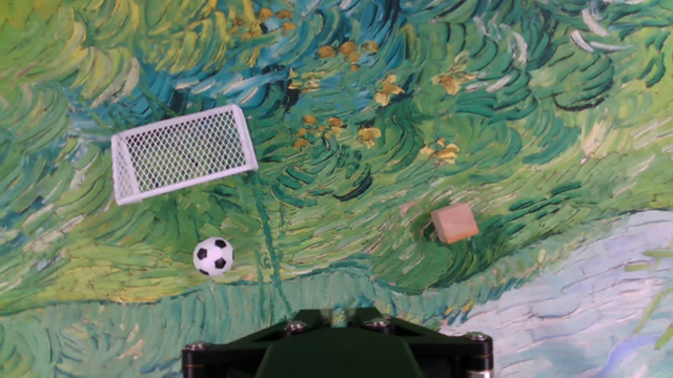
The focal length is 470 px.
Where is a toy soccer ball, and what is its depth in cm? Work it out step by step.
Location: (213, 251)
Endpoints: (194, 256), (232, 256)
Size in pixels = 232 - 194 = 38 px
True size ≈ 3.4 cm
Distance = focal length × true size / size in pixels = 470 × 3.4 / 38 = 42.1 cm
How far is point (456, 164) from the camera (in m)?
0.466
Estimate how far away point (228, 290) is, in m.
0.453
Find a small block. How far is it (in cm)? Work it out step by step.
Location: (454, 221)
Endpoints: (435, 229), (473, 217)
Size in pixels = √((473 - 435)² + (229 - 217)²) = 40 px
True size ≈ 3.6 cm
Distance = focal length × true size / size in pixels = 470 × 3.6 / 40 = 42.3 cm
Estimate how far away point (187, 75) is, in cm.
45.0
